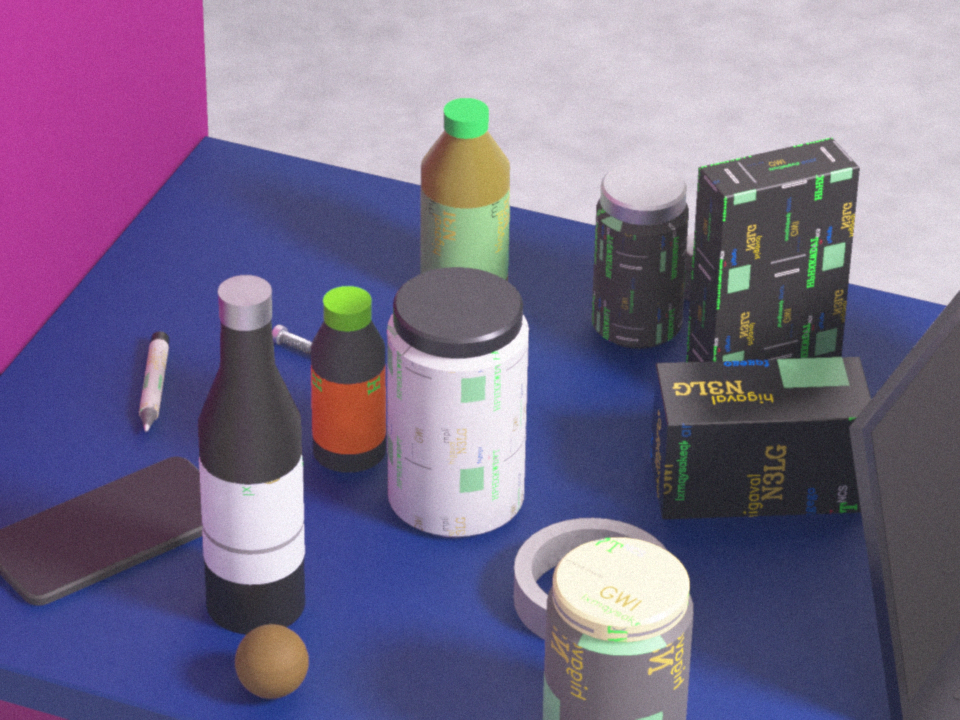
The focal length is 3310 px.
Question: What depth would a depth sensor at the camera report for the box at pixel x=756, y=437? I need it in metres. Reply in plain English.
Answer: The camera is 2.04 m from the box at pixel x=756, y=437.

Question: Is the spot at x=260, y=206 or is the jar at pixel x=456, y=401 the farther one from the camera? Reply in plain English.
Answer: That would be the spot at x=260, y=206.

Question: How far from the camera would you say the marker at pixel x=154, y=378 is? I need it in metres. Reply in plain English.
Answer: Roughly 2.16 m from the viewpoint.

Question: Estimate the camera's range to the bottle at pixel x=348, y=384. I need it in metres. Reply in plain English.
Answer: About 2.06 m.

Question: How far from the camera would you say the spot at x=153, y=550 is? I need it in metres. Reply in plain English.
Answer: The depth is 2.03 m.

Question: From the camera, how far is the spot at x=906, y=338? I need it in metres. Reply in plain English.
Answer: I'd say 2.23 m.

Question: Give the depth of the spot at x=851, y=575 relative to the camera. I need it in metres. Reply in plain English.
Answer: That's 2.03 m.

